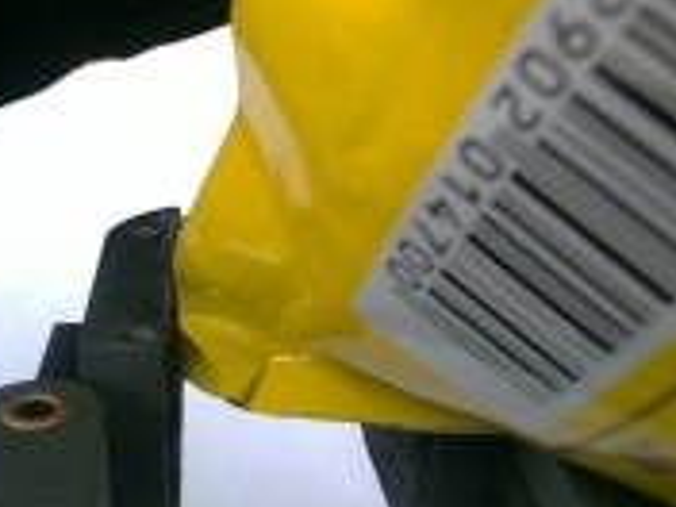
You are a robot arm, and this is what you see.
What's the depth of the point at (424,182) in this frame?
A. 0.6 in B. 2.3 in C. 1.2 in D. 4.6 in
B
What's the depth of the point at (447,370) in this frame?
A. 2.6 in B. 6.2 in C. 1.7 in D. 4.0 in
A
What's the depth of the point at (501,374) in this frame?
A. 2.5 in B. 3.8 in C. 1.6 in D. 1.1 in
A
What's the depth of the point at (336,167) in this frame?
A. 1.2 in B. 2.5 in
B
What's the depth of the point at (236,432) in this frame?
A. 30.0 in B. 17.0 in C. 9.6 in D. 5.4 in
C
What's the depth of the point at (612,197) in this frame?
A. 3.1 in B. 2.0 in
B
